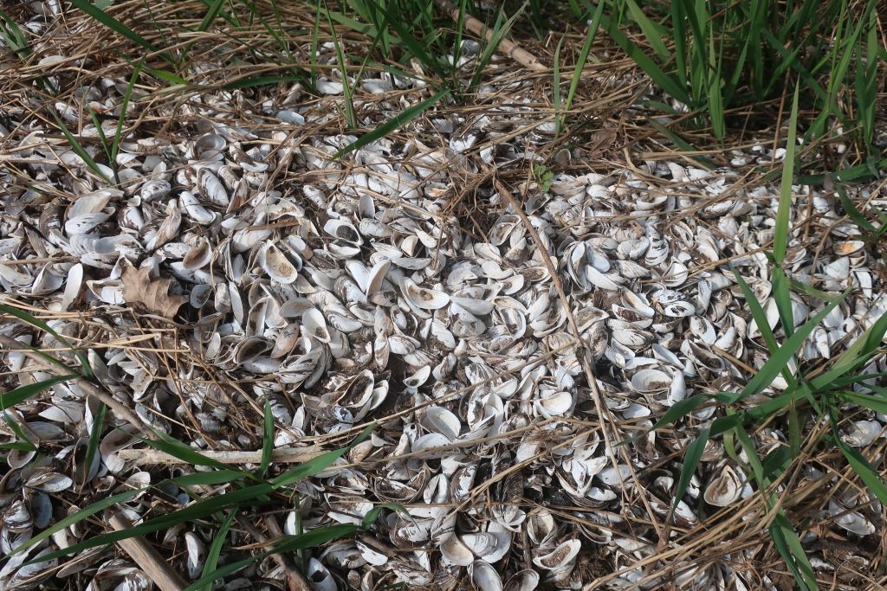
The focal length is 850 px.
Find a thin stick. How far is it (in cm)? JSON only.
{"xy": [583, 359], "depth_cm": 61.5}
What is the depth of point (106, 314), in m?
0.62
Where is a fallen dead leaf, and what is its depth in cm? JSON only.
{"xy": [149, 292], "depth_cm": 62.2}
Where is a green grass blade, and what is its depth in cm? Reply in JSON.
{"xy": [786, 188], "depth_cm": 59.5}
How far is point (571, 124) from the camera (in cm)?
73.7
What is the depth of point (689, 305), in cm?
63.9
